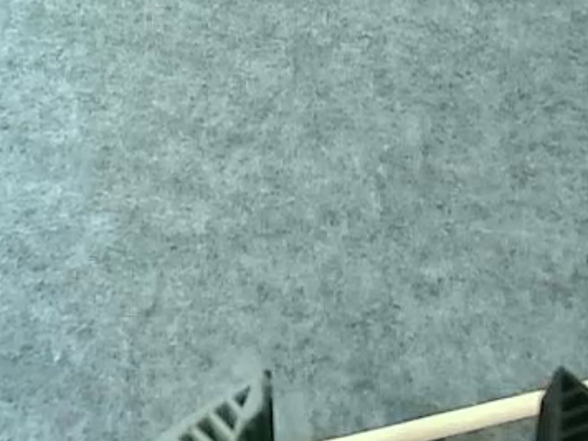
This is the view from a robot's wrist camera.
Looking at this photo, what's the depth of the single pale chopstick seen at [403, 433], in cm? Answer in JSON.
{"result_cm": 18.1}
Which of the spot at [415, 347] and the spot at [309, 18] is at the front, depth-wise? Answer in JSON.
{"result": "spot at [415, 347]"}
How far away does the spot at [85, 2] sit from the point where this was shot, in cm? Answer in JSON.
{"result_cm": 25.5}
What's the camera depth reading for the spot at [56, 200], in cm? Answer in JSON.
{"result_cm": 22.1}
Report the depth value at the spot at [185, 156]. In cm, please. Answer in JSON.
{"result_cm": 22.5}
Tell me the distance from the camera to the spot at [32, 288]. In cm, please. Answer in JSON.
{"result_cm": 20.9}
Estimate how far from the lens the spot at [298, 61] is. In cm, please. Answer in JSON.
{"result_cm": 23.8}
